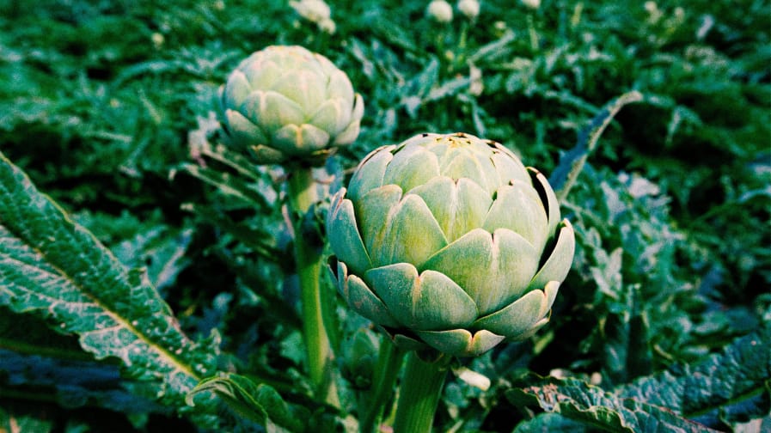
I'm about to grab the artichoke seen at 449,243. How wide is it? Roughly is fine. Roughly 0.10 m
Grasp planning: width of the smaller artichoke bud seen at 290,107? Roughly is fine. Roughly 0.09 m
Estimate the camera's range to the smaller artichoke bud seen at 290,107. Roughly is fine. Roughly 0.48 m
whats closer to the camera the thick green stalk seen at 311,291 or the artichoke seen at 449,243 The artichoke
